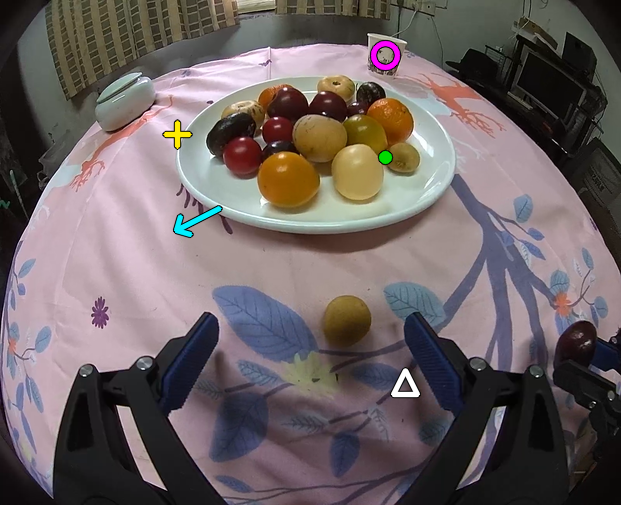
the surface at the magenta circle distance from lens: 29.7 centimetres
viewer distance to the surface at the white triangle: 11.0 centimetres
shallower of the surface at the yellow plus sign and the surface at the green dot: the surface at the green dot
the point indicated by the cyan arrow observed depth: 16.9 centimetres
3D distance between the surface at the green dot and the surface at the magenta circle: 28.4 centimetres
